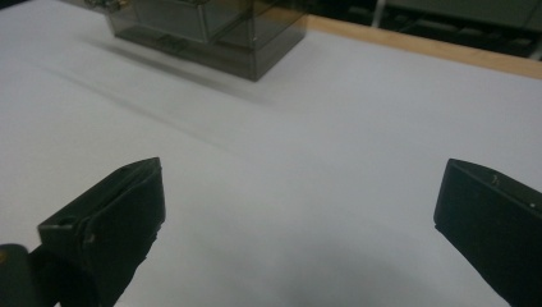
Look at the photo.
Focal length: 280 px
estimated depth of the box @ (211, 32)	22.3 cm.
sensor-to-spot at (354, 64) distance	33.5 cm.
the spot at (41, 166) depth	22.7 cm.
nearer item, the spot at (482, 177) vs the spot at (413, 166)	The spot at (482, 177).
